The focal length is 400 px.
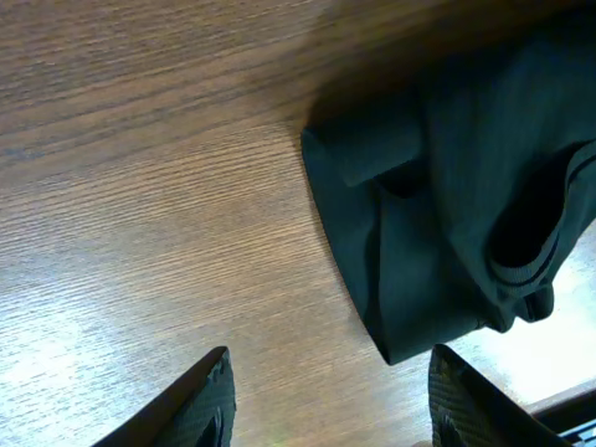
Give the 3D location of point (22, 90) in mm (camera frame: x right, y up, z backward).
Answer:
(-109, 53, -170)

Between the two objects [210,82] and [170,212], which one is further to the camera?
[170,212]

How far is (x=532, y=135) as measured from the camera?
7.41 inches

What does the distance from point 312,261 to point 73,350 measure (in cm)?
13.6

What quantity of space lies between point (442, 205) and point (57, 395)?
236mm

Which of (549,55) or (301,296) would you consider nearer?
(549,55)

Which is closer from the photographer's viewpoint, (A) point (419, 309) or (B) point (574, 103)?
(B) point (574, 103)

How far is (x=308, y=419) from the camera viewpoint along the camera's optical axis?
287 mm

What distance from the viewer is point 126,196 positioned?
19.5cm

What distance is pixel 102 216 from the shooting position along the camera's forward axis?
197 millimetres

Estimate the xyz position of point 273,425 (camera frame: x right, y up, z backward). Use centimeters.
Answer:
(-1.6, -14.1, -28.2)

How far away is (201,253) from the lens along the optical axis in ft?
0.705

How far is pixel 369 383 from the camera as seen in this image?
0.930 feet

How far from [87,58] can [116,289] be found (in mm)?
111

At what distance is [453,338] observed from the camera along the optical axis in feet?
0.873

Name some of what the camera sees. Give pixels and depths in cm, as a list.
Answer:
- garment (482,186): 19.7 cm

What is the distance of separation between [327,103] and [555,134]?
0.115m

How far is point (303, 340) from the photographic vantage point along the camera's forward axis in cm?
25.4
